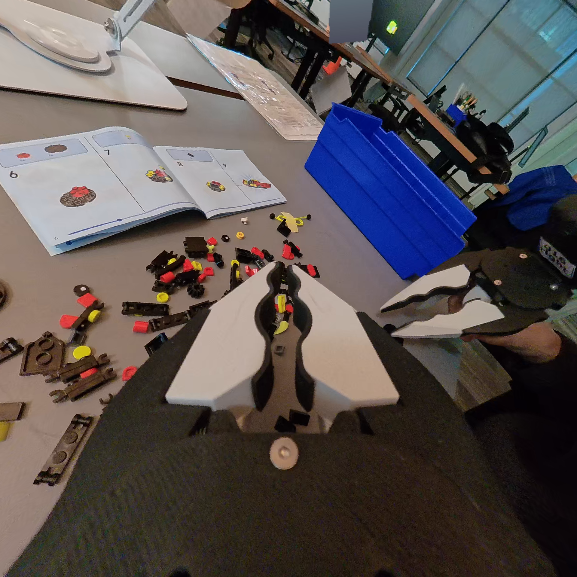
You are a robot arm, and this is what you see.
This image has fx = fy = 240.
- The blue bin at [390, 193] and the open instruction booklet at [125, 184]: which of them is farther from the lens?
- the blue bin
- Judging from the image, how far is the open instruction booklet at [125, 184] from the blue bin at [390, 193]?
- ~0.328 meters
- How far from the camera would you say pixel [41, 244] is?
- ~0.163 meters
